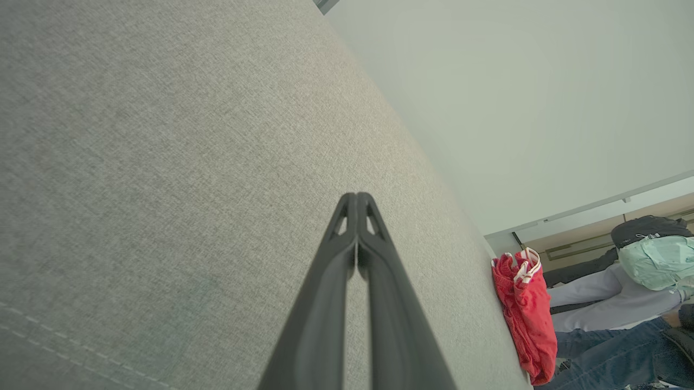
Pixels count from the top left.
The estimated depth of the point at [158, 187] from the camera is 13 centimeters.
Between the point at [482, 257] and the point at [451, 336], the more distant from the lens is the point at [482, 257].
Measured from the camera, the farther of the point at [428, 273] and the point at [216, 157] is the point at [428, 273].
For the point at [101, 342] versus the point at [257, 188], the deeper object is the point at [257, 188].
Going straight from the point at [101, 342] to the point at [216, 157] covers 10 centimeters.
